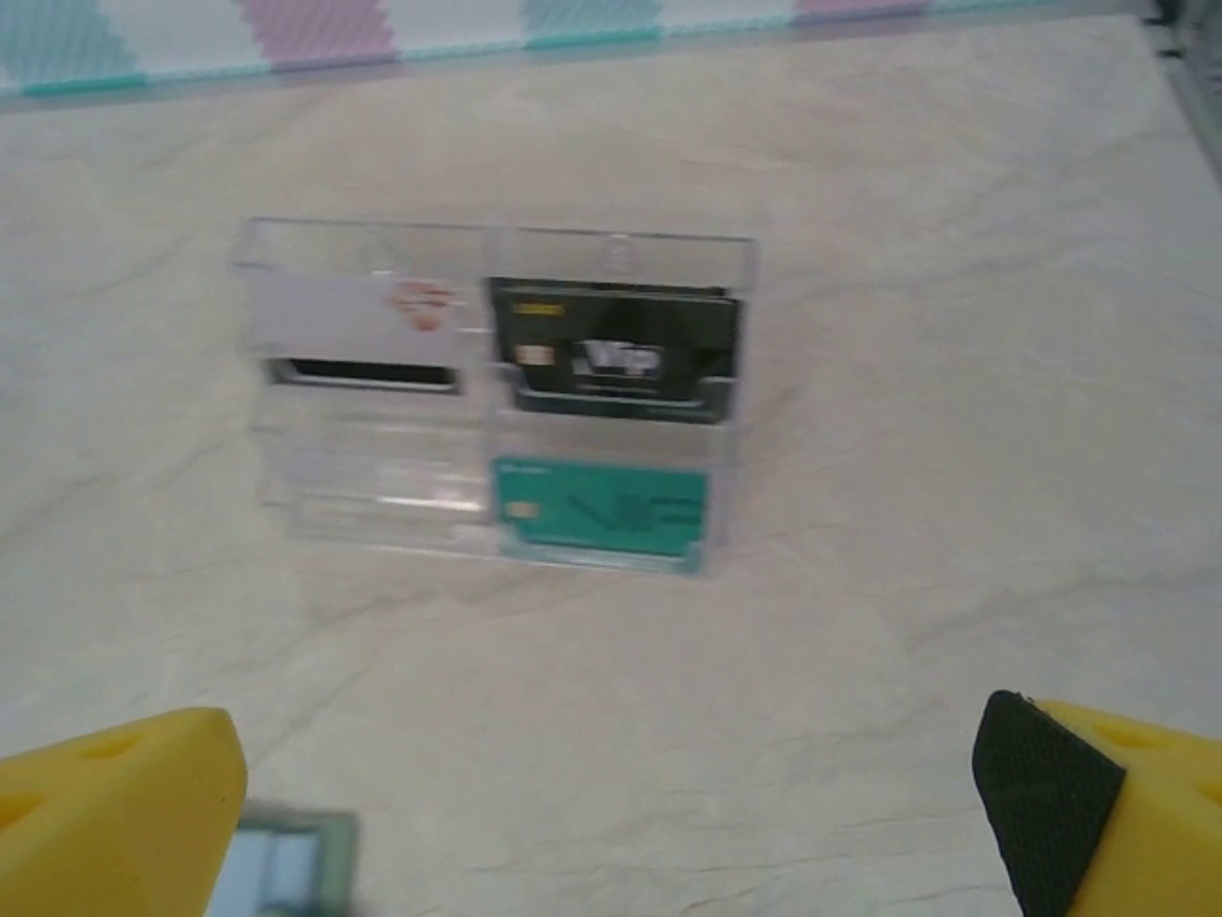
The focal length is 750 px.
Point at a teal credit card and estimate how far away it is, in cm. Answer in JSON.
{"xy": [569, 505], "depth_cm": 30.4}
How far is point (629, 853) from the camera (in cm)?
28.0
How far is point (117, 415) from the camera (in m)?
0.379
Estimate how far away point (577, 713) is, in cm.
30.2
